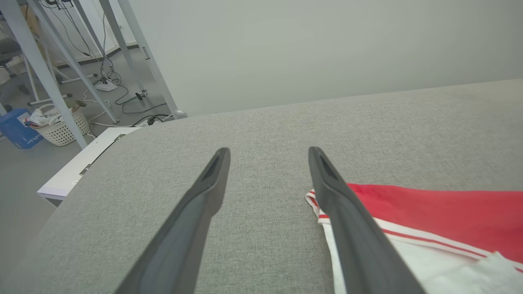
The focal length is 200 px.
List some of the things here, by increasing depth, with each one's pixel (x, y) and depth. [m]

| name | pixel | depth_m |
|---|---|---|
| red and white cloth | [447, 239] | 0.164 |
| white plastic basket | [59, 134] | 1.073 |
| white power strip | [110, 86] | 1.655 |

